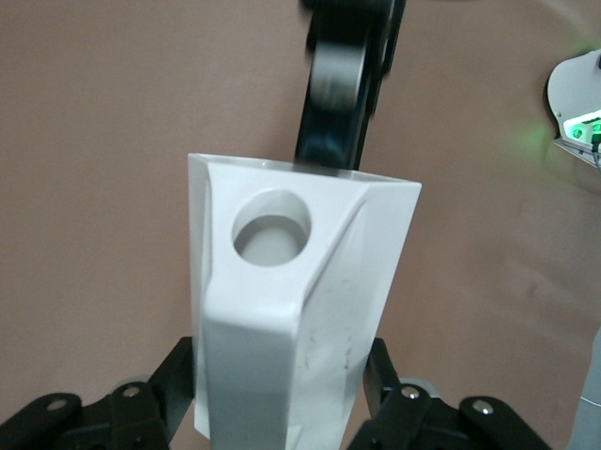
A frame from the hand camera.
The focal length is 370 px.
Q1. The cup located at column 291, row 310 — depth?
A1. ~9.3cm

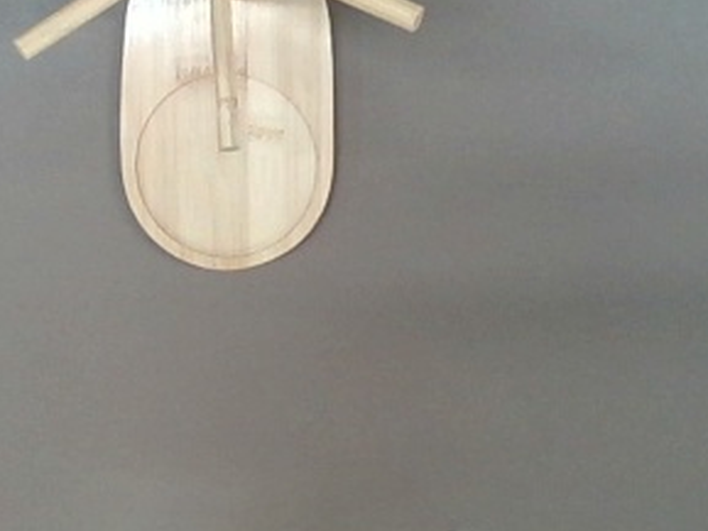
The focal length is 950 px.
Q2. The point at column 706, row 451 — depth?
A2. ~69.8cm

